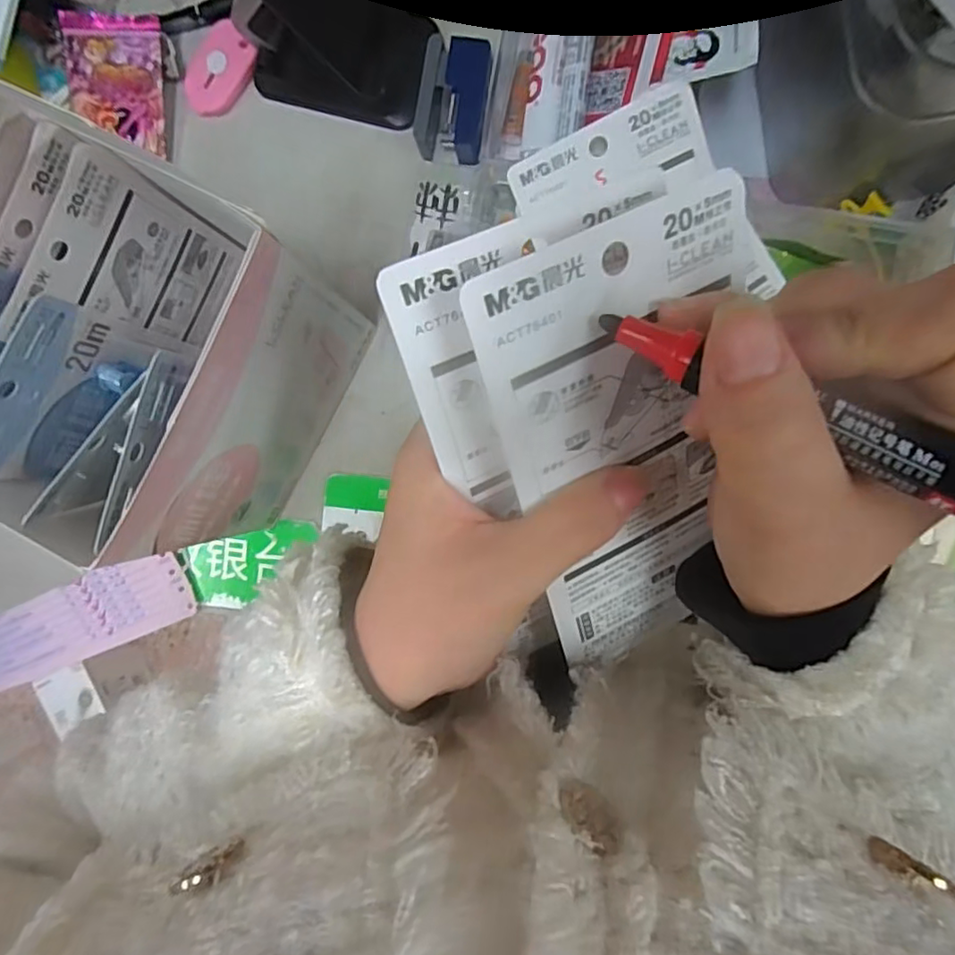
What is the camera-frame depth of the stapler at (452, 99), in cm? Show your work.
Opposite edges: (476, 38), (458, 163)
Physical span across the view ≈ 7.6 cm
Apparent span = √((476 - 458)² + (163 - 38)²) = 126 px
Focal length ≈ 610 px
Distance = focal length × physical span / apparent span = 610 × 7.6 / 126 = 36.8 cm
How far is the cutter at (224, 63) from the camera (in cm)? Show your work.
Opposite edges: (243, 36), (192, 110)
Physical span across the view ≈ 5.8 cm
Apparent span = √((243 - 192)² + (110 - 36)²) = 90 px
Distance = focal length × physical span / apparent span = 610 × 5.8 / 90 = 39.3 cm
